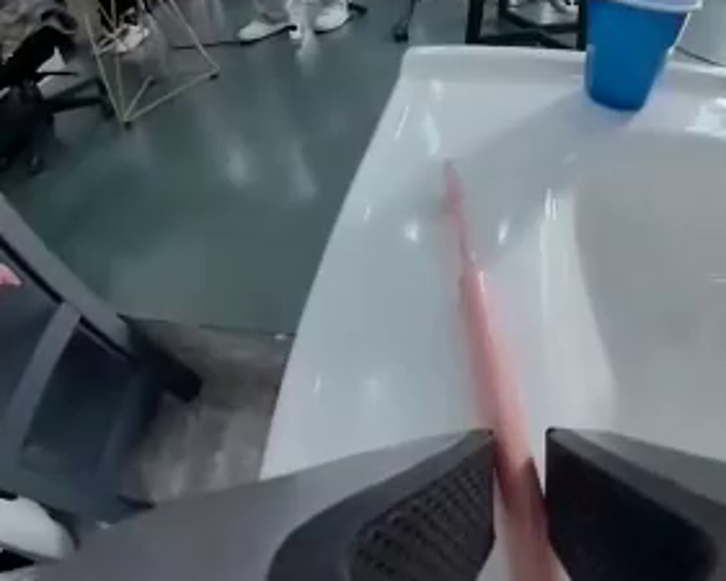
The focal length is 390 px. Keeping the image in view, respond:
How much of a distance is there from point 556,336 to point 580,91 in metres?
0.187

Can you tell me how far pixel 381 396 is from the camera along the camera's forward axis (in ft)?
0.441

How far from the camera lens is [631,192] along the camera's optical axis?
166 millimetres

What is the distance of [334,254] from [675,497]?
0.151 m

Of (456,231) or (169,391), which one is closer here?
(456,231)

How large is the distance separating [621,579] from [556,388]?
0.238 ft

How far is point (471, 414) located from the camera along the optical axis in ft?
0.410

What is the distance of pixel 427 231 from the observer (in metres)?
0.172

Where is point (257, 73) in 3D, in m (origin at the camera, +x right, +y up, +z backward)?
(-0.483, 0.860, -1.547)

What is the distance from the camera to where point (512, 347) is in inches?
5.35

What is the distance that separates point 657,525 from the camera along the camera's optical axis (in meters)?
0.056

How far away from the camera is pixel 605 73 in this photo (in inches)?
7.42

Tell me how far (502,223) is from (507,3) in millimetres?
1893

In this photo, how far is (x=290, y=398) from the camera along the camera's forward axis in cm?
14.3

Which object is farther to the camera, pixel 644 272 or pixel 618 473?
pixel 644 272

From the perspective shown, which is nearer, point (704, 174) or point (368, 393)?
point (368, 393)

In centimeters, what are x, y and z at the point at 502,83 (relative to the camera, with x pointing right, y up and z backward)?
(8.7, 14.3, -23.4)
